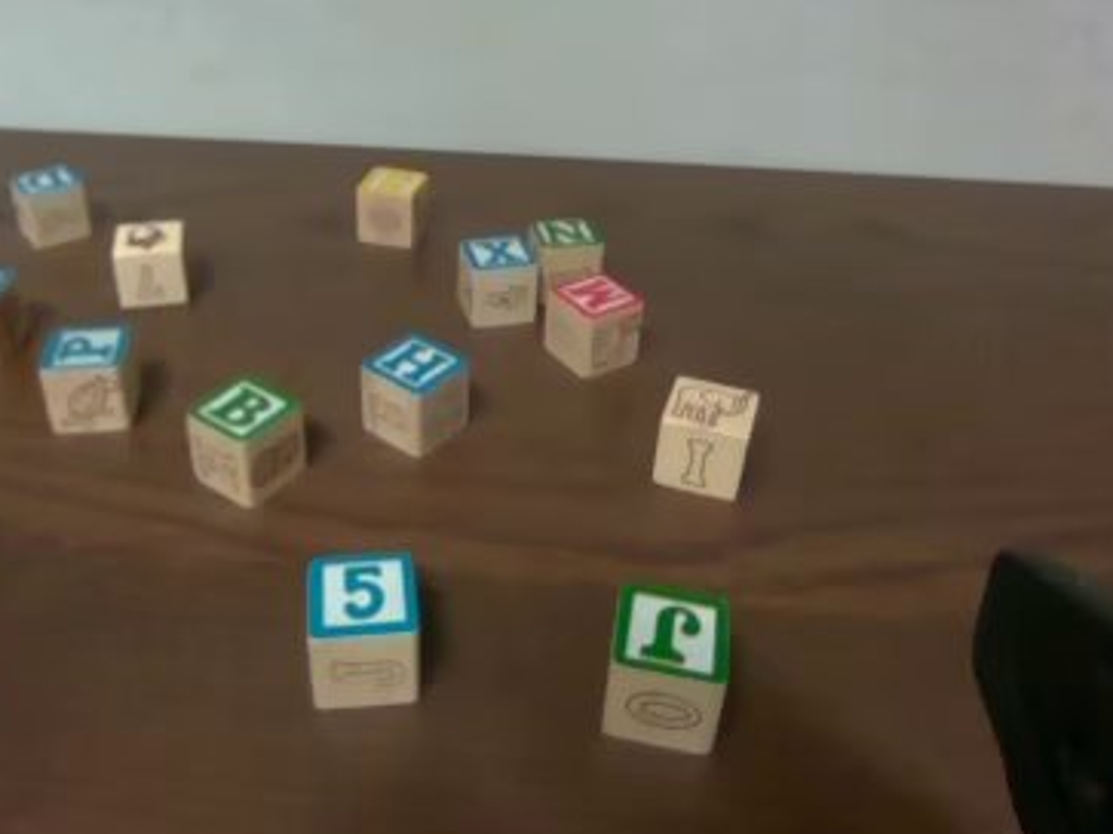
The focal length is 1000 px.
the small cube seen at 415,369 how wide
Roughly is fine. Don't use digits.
Four centimetres.
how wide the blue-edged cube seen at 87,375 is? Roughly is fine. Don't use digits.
Three centimetres.
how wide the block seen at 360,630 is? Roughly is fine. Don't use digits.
Three centimetres.
